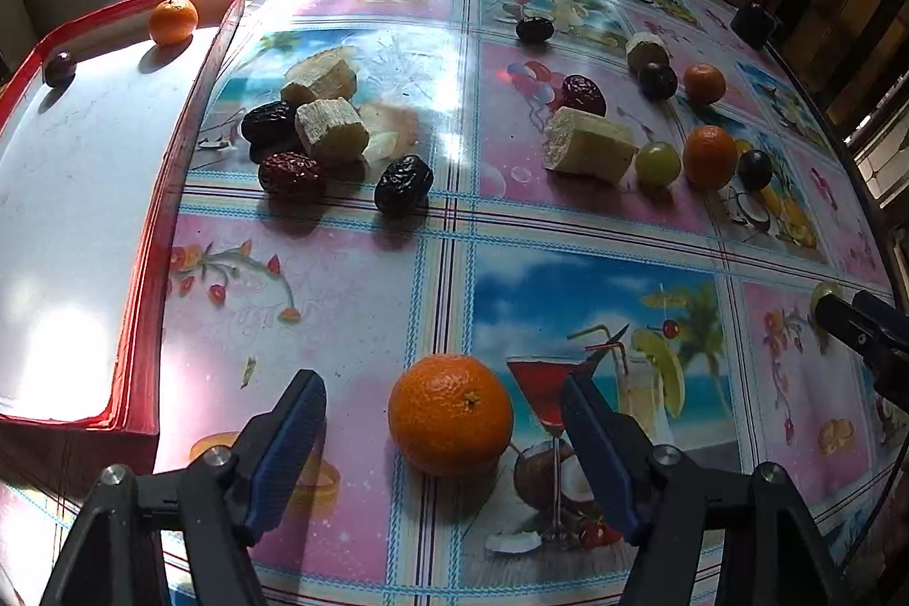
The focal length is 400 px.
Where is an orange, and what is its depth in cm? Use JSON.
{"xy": [449, 409], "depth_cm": 9.8}
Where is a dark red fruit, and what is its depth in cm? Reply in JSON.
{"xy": [582, 94], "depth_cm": 18.6}
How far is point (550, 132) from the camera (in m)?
0.180
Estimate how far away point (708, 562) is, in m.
0.103
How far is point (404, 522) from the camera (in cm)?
10.6
